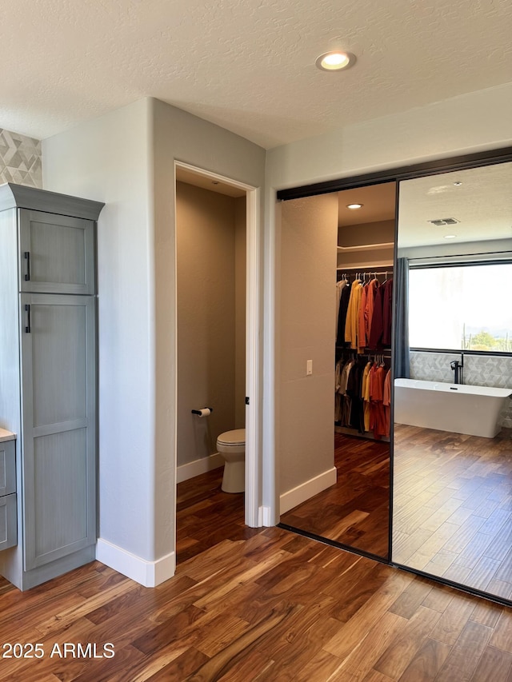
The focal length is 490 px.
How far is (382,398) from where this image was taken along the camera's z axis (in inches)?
209

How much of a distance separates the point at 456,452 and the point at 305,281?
164 centimetres

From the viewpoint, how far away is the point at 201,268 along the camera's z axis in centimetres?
441

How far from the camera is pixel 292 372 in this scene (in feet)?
11.7

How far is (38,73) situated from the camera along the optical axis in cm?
227

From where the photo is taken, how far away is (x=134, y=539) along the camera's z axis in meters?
2.69

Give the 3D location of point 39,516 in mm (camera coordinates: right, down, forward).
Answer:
(-1168, 946, 2631)

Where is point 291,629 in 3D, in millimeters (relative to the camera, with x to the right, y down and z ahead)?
(166, 1343, 2266)

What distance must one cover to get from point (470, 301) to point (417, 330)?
327mm

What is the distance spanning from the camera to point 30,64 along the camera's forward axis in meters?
2.19

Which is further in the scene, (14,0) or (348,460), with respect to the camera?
(348,460)

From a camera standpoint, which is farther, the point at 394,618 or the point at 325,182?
the point at 325,182

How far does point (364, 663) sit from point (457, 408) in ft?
4.33

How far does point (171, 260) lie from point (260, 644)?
6.26 feet

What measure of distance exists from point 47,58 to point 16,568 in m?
2.52

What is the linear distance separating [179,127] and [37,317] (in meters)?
1.29

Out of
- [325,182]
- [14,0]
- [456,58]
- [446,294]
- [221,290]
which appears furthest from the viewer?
[221,290]

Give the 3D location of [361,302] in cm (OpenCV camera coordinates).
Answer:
(116, -42, 538)

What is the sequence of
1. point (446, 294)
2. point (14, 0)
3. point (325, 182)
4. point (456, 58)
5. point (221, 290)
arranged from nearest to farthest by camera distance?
point (14, 0), point (456, 58), point (446, 294), point (325, 182), point (221, 290)

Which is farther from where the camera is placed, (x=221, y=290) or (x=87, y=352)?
(x=221, y=290)

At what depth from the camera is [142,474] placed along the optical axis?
2.63 m

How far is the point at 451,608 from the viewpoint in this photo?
7.97 feet

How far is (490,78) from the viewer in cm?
229
